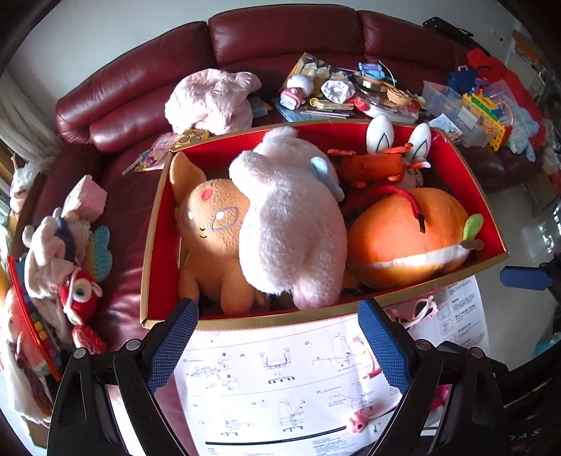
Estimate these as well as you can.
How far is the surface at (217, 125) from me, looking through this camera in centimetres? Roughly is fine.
62
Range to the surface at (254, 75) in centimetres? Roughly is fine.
63
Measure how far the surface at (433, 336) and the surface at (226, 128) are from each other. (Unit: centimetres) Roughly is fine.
82
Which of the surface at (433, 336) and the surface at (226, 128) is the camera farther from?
surface at (226, 128)
